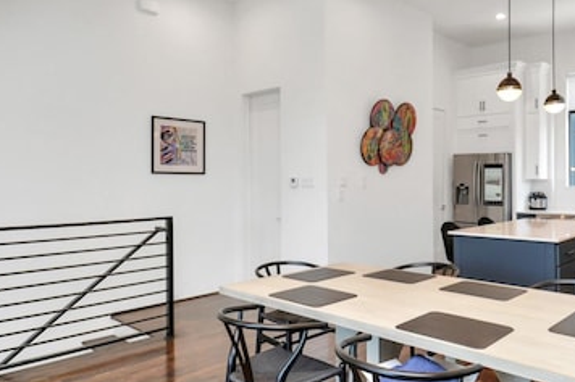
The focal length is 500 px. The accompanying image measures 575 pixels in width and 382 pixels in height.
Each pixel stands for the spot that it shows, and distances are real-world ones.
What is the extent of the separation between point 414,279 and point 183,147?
11.4ft

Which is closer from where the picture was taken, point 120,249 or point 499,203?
point 120,249

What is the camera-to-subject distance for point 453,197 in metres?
6.87

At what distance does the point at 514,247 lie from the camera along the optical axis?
3.80 m

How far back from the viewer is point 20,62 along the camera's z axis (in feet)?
14.9

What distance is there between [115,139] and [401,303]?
3720 millimetres

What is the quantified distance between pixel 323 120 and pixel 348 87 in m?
0.46

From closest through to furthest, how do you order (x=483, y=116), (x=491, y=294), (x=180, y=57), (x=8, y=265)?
(x=491, y=294)
(x=8, y=265)
(x=180, y=57)
(x=483, y=116)

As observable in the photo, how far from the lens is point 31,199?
15.1 ft

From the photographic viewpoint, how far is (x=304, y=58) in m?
4.89

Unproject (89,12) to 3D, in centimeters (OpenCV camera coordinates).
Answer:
(-177, -165, 486)

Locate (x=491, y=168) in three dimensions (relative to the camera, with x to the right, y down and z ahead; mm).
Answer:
(2749, -302, 6319)

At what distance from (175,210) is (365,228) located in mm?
1995

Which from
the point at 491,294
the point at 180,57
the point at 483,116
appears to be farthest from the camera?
the point at 483,116

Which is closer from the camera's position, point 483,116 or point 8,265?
point 8,265

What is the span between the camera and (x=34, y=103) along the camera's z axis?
462cm

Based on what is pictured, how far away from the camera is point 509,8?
545 centimetres

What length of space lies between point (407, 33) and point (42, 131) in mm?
3790

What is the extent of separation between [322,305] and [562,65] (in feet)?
18.8

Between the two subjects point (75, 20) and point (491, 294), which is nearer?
point (491, 294)

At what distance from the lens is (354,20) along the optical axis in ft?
16.2

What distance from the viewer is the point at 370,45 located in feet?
16.7

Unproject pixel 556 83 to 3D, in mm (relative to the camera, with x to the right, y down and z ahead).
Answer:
(3655, -1473, 6226)
